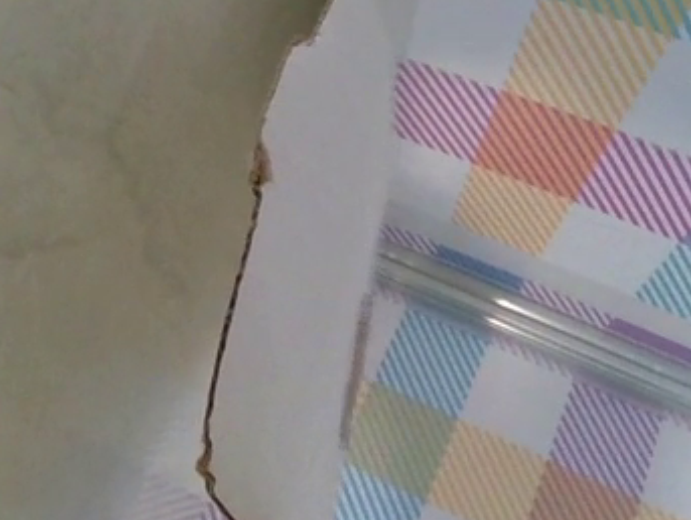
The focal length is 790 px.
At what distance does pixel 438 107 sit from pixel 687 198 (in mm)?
201

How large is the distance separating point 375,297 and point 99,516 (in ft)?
1.650

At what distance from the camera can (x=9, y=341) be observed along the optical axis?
199mm

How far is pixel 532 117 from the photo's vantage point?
621mm

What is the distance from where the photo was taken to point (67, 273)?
0.216 metres

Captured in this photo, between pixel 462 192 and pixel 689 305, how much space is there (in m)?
0.221

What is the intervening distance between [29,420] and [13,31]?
0.127m

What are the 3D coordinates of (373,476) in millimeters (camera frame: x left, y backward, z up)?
(-25, -721, -198)

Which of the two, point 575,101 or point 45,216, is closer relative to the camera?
point 45,216

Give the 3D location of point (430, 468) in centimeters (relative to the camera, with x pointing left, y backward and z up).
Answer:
(-7.7, -73.3, -19.2)

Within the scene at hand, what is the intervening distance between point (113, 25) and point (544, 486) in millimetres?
655

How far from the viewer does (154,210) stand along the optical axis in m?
0.260

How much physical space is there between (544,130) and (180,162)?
42.1 cm

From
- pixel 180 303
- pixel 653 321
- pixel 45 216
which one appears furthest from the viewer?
pixel 653 321

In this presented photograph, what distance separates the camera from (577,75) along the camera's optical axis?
57.6 centimetres

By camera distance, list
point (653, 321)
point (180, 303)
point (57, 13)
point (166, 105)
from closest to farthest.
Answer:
point (57, 13), point (166, 105), point (180, 303), point (653, 321)

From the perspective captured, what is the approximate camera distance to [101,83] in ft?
0.637

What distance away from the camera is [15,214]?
0.179 m

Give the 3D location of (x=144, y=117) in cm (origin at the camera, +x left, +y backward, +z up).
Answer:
(5.8, -22.5, 4.1)

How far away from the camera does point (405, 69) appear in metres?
0.630

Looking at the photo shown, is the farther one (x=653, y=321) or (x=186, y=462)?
(x=653, y=321)

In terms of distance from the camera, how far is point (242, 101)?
30.1 centimetres

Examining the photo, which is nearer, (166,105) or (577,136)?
(166,105)
